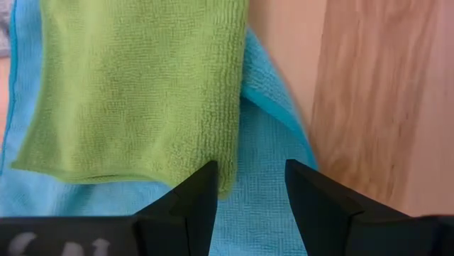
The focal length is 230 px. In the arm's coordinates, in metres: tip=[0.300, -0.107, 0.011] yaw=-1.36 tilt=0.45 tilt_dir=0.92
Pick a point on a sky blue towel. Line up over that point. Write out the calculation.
Sky blue towel: at (256, 230)
Going straight down, the gripper lands at: (257, 164)
Gap right in the picture ≈ -0.002 m
Gap up in the picture ≈ -0.037 m
Picture right, in the arm's axes = (cos(yaw), sin(yaw)) = (cos(-1.36), sin(-1.36)) = (0.209, -0.978)
Picture up, in the arm's axes = (-sin(yaw), cos(yaw)) = (0.978, 0.209)
Move = gap right × picture right + gap up × picture up = -0.002 × (0.209, -0.978) + (-0.037) × (0.978, 0.209) = (-0.037, -0.006) m
Target = tip + move = (0.300, -0.107) + (-0.037, -0.006) = (0.263, -0.113) m
Distance to move = √((-0.037)² + (-0.006)²) = 0.037 m
Lined up before the move (within 0.02 m)? 0.037 ≥ 0.02, so no
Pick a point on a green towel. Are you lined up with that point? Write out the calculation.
Green towel: at (136, 116)
Going straight down, the gripper lands at: (257, 164)
Gap right in the picture ≈ -0.072 m
Gap up in the picture ≈ 0.028 m
Picture right, in the arm's axes = (cos(yaw), sin(yaw)) = (cos(-1.36), sin(-1.36)) = (0.209, -0.978)
Picture up, in the arm's axes = (-sin(yaw), cos(yaw)) = (0.978, 0.209)
Move = gap right × picture right + gap up × picture up = -0.072 × (0.209, -0.978) + 0.028 × (0.978, 0.209) = (0.012, 0.076) m
Target = tip + move = (0.300, -0.107) + (0.012, 0.076) = (0.312, -0.031) m
Distance to move = √(0.012² + 0.076²) = 0.077 m
Lined up (within 0.02 m)? 0.077 ≥ 0.02, so no
